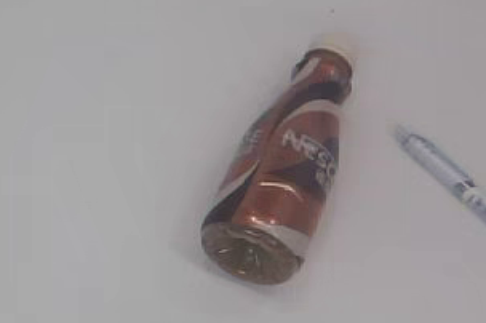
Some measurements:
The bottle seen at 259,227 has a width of 5.5cm.
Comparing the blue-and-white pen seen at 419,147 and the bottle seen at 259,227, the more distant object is the blue-and-white pen.
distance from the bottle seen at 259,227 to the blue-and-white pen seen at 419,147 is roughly 15.0cm
